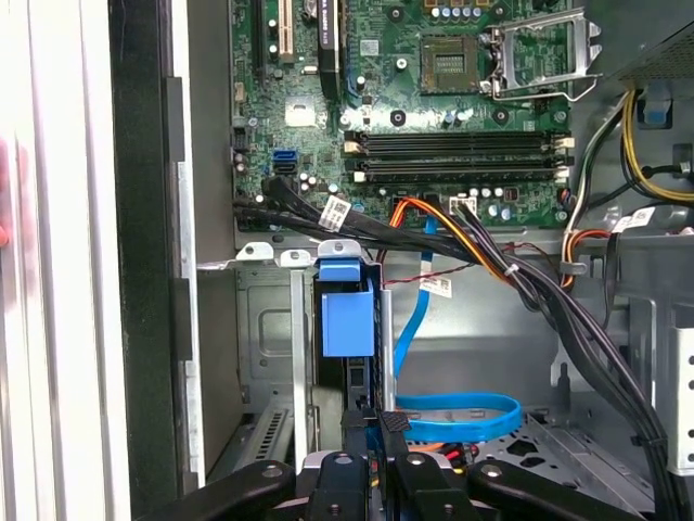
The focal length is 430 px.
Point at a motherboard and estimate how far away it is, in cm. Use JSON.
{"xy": [362, 102], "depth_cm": 31.3}
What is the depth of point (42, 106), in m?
0.333
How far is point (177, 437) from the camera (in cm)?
16.4
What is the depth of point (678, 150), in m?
0.323
